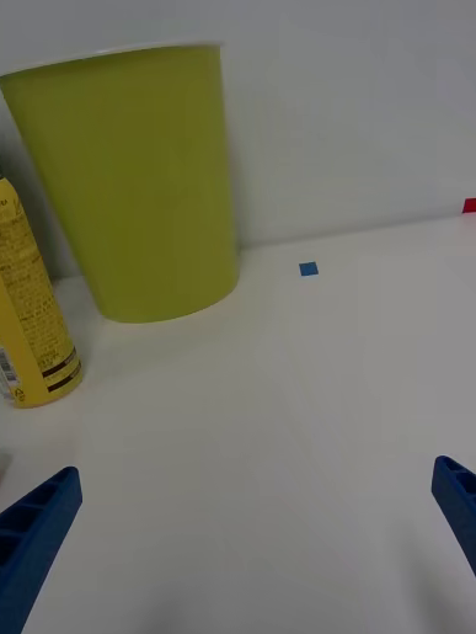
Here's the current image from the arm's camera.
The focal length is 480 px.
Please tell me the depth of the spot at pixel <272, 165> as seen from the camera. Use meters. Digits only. 0.585
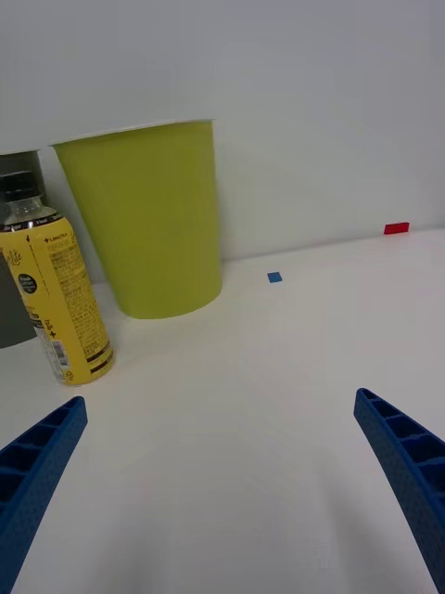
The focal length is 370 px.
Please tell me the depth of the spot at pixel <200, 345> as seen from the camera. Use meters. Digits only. 0.406
